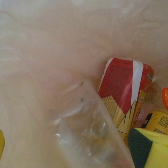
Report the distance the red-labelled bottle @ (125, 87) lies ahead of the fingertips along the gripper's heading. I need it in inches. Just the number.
3.9
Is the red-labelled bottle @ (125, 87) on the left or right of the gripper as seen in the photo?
right
